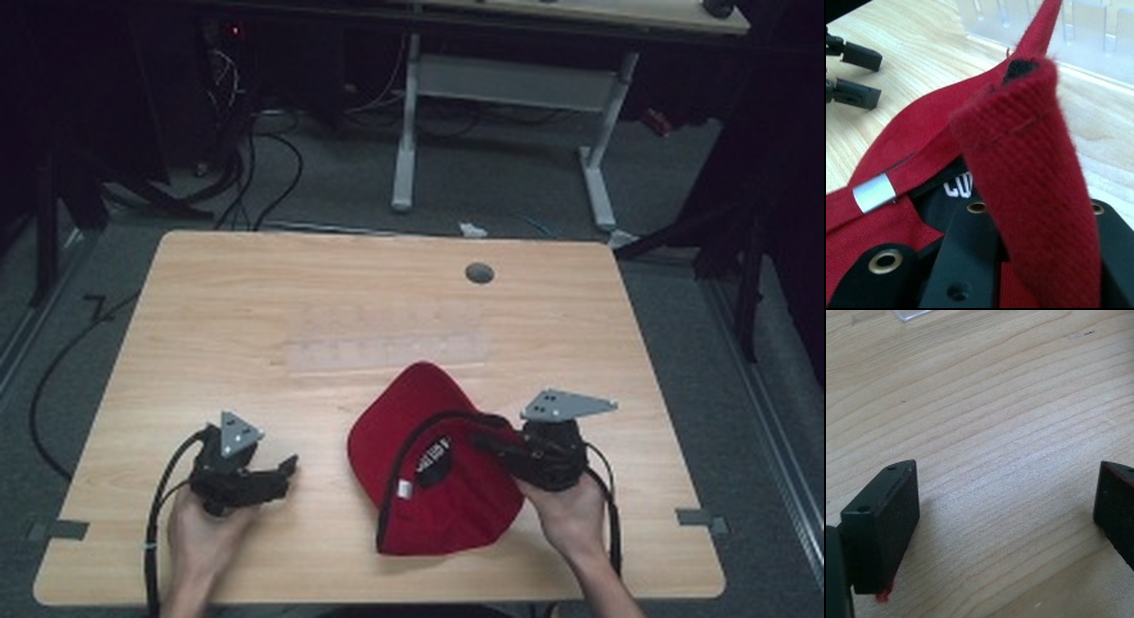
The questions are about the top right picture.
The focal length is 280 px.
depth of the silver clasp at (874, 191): 0.189 metres
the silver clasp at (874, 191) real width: 0.027 metres
